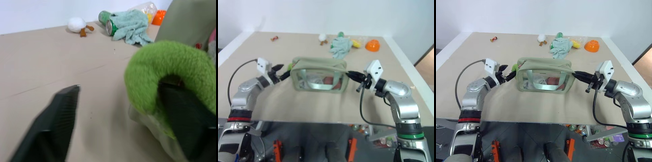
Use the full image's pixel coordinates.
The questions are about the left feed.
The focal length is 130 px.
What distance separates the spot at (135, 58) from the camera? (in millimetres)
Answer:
88 mm
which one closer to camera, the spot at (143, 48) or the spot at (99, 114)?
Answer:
the spot at (143, 48)
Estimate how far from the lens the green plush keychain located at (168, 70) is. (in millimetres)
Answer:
81 mm
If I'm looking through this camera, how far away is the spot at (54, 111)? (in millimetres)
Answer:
66 mm
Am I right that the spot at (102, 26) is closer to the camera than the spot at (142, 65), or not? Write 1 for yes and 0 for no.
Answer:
0
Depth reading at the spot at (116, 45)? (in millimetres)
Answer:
406 mm
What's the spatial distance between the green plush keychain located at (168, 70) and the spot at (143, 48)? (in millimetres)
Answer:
22 mm
